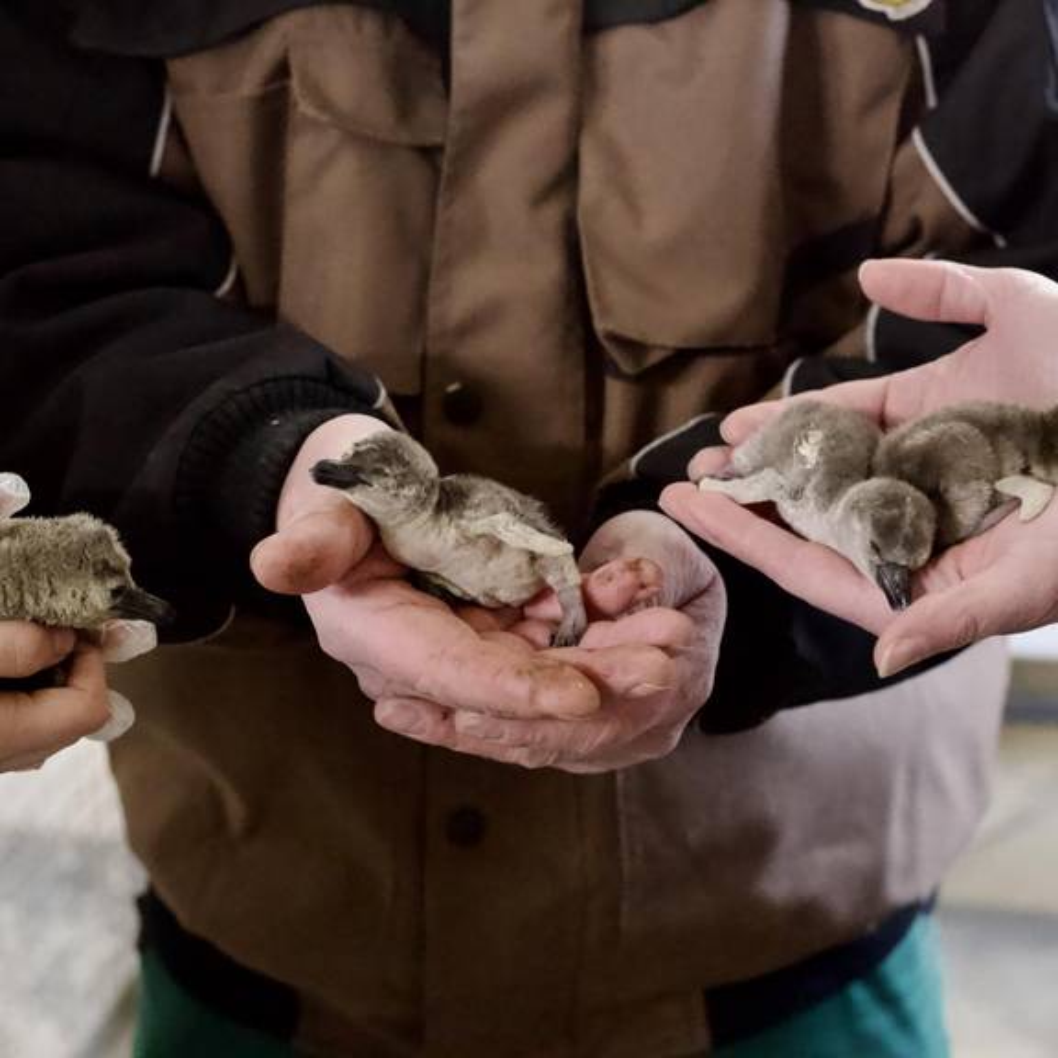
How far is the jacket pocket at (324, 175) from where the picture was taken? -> Around 42.2 inches
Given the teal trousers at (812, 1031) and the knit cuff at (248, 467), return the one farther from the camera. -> The teal trousers
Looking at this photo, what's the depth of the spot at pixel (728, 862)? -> Around 45.6 inches
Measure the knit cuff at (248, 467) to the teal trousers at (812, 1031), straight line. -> Around 18.4 inches
